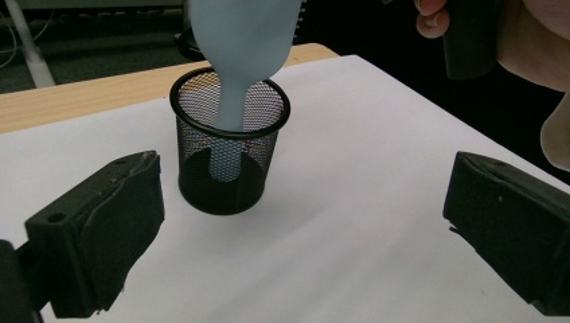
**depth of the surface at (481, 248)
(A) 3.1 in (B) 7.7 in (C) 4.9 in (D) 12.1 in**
(A) 3.1 in

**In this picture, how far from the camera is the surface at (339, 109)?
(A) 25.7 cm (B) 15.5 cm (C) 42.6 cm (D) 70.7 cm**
(C) 42.6 cm

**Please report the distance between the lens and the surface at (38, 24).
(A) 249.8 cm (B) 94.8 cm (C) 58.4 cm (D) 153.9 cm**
(D) 153.9 cm

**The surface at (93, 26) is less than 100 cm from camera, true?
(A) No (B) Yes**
(A) No

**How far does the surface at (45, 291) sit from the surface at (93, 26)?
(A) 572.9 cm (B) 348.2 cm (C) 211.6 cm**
(C) 211.6 cm

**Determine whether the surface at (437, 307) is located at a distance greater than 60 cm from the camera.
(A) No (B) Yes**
(A) No

